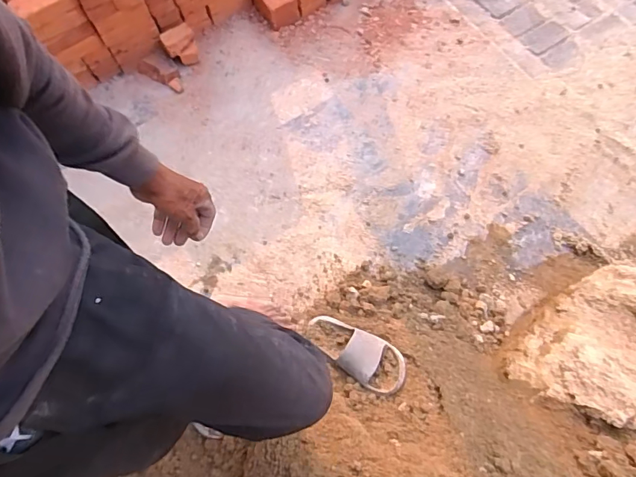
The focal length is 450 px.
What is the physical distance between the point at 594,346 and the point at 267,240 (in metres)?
0.796

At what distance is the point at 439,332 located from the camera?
106.0 cm

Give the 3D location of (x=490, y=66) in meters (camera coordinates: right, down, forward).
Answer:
(0.547, -0.545, 1.415)

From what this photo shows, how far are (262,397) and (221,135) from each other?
40.03 inches

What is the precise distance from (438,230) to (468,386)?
452 mm

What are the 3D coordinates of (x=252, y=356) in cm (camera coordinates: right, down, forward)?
(-7.3, 13.0, 49.2)

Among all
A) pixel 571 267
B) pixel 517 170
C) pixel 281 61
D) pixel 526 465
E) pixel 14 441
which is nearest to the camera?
pixel 14 441

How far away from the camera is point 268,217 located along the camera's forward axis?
4.123 feet

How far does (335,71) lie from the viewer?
1435mm

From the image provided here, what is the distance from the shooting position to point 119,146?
0.465m

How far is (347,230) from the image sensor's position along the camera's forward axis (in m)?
1.241

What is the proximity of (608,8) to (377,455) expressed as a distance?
1621 millimetres

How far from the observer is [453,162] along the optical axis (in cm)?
130.8

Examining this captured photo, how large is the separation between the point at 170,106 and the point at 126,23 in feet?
0.822

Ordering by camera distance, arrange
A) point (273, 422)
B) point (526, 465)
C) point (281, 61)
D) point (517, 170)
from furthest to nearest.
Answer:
point (281, 61), point (517, 170), point (526, 465), point (273, 422)

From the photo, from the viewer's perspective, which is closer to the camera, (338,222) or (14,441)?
(14,441)

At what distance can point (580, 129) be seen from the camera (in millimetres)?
1323

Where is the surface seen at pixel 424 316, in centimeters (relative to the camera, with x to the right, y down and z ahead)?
(26.2, 19.2, 110.1)

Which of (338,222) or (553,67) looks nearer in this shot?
(338,222)

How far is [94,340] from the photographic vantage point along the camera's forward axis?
363 millimetres

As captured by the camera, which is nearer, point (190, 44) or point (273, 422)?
point (273, 422)

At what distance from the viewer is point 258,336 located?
518 mm

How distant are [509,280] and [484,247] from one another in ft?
0.356
